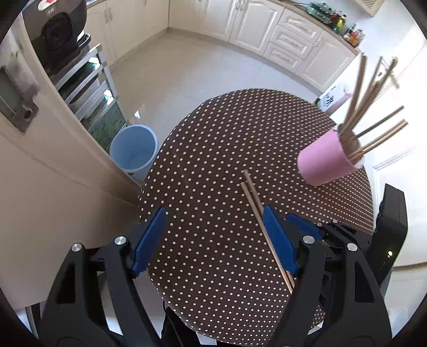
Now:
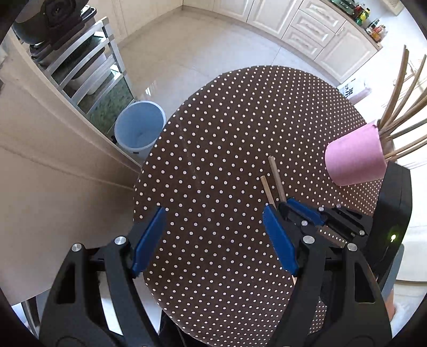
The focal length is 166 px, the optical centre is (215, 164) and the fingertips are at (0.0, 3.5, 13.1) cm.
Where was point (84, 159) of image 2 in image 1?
[90, 171]
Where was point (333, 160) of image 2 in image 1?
[304, 164]
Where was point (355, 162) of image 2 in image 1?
[322, 164]
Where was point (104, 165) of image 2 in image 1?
[107, 179]
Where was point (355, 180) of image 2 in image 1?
[325, 178]
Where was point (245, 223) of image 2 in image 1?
[231, 221]
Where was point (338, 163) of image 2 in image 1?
[308, 166]
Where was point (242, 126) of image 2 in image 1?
[223, 144]
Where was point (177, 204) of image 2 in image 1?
[175, 208]
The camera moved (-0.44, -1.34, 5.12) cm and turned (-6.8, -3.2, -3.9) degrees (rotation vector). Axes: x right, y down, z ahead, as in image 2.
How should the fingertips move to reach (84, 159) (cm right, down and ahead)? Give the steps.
In image 1: (90, 171)
Lens distortion: too large to triangulate
Estimated depth ≈ 16.0 cm
Right of the camera ≈ -16.5 cm
Down from the camera ≈ -0.7 cm
Offset = (right, down, depth) - fingertips = (-16.5, -0.7, 16.0) - (0.0, 3.5, 13.1) = (-16.5, -4.2, 2.9) cm
Between the fingers? no
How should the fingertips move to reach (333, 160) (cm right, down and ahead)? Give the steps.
In image 1: (304, 164)
Lens distortion: too large to triangulate
Estimated depth ≈ 20.6 cm
Right of the camera ≈ 18.2 cm
Down from the camera ≈ -0.6 cm
Offset = (right, down, depth) - fingertips = (18.2, -0.6, 20.6) - (0.0, 3.5, 13.1) = (18.2, -4.1, 7.5) cm
Between the fingers? no
